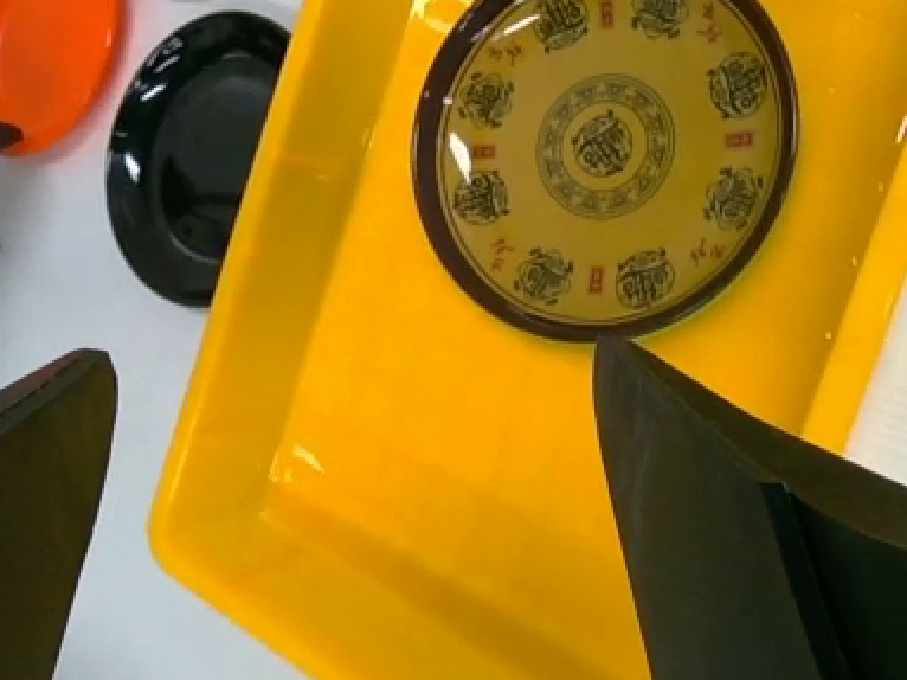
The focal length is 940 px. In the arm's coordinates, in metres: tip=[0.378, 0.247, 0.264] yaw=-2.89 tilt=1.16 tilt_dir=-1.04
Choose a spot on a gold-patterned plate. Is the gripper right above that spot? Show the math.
Gold-patterned plate: pixel (605, 131)
Where the gripper would land: (719, 400)
Offset right in the picture ~ -0.028 m
Offset up in the picture ~ 0.101 m
Picture right, in the arm's axes = (cos(yaw), sin(yaw)) = (cos(-2.89), sin(-2.89)) = (-0.969, -0.249)
Picture up, in the arm's axes = (-sin(yaw), cos(yaw)) = (0.249, -0.969)
Move = offset right * picture right + offset up * picture up = -0.028 * (-0.969, -0.249) + 0.101 * (0.249, -0.969) = (0.052, -0.091) m
New position = tip + move = (0.378, 0.247) + (0.052, -0.091) = (0.430, 0.156) m
Distance to move = sqrt(0.052**2 + (-0.091)**2) = 0.105 m
Lined up (within 0.02 m)? 0.105 >= 0.02, so no
